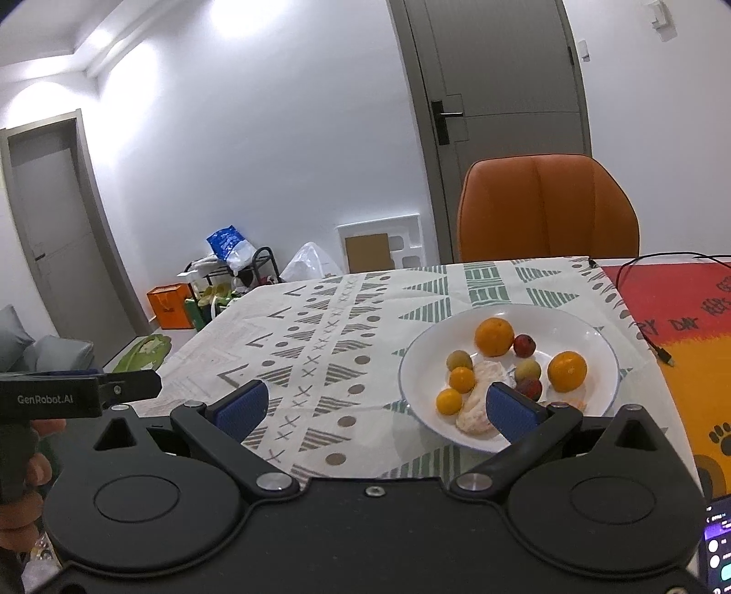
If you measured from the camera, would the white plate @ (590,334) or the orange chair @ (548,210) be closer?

the white plate

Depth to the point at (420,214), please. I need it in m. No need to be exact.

~1.75 m

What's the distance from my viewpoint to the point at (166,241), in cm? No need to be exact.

~220 cm

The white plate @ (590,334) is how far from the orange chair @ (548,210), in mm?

~568 mm

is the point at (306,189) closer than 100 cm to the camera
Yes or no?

no

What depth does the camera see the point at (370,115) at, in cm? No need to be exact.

~156 cm

